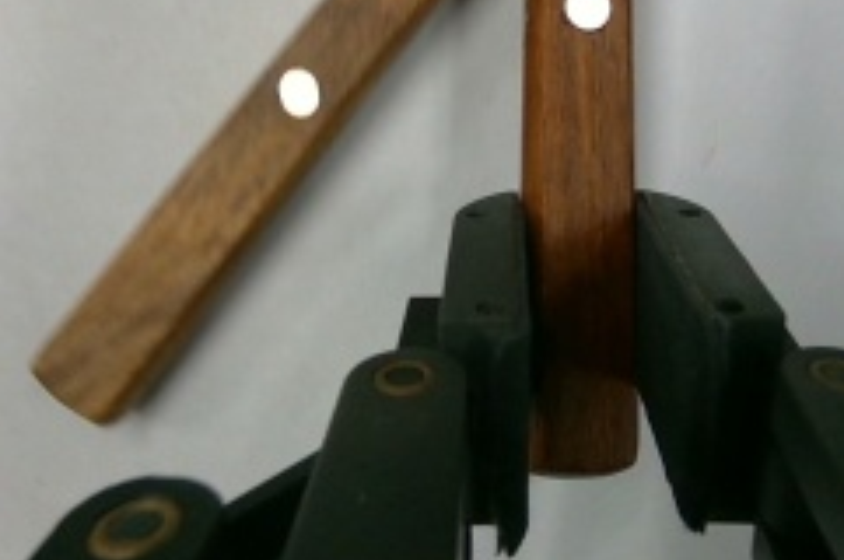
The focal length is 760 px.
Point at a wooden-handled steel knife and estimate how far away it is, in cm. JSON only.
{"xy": [579, 134], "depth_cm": 8.6}
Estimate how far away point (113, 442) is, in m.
0.125
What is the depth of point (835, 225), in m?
0.123
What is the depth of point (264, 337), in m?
0.125
